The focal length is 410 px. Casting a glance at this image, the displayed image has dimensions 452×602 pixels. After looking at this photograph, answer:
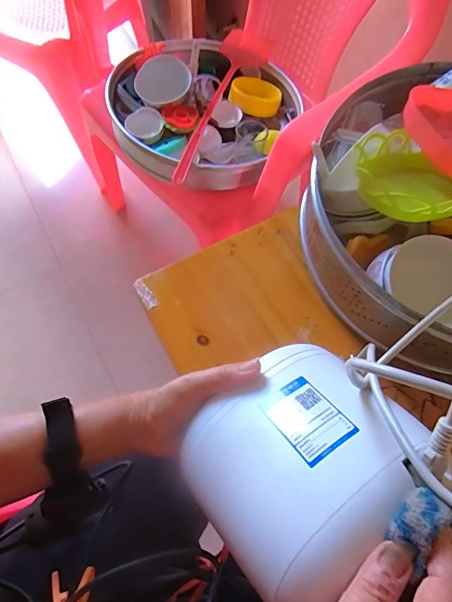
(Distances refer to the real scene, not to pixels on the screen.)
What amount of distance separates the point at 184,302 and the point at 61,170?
52.53 inches

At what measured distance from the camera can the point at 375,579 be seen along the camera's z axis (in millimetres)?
234

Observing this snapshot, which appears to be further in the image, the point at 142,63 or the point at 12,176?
the point at 12,176

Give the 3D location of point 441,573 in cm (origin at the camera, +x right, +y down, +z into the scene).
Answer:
(11.8, 14.9, 22.5)

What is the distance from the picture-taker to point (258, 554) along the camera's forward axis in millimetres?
270

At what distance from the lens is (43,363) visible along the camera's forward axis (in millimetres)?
1053

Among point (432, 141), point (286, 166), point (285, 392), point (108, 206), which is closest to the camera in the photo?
point (285, 392)

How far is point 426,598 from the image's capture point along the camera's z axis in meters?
0.22

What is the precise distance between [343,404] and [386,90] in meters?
0.45

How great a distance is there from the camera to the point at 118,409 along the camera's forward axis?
35.7 centimetres

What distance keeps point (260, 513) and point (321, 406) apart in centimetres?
8.8

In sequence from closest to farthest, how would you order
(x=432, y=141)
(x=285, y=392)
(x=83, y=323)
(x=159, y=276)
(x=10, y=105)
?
(x=285, y=392)
(x=432, y=141)
(x=159, y=276)
(x=83, y=323)
(x=10, y=105)

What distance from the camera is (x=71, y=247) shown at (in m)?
1.18

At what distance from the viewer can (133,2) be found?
40.07 inches

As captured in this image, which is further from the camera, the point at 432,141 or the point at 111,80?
the point at 111,80

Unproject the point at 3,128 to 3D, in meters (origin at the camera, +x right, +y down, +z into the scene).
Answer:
(-0.750, -0.581, 1.382)

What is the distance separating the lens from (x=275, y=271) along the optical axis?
55.2 centimetres

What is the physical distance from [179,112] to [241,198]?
185mm

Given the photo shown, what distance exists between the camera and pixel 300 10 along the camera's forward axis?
802 millimetres

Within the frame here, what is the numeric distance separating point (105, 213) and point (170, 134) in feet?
1.77

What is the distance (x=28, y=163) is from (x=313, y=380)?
5.093 feet

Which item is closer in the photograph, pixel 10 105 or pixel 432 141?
pixel 432 141

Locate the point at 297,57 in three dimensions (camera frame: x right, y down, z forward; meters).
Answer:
(0.148, -0.505, 0.851)
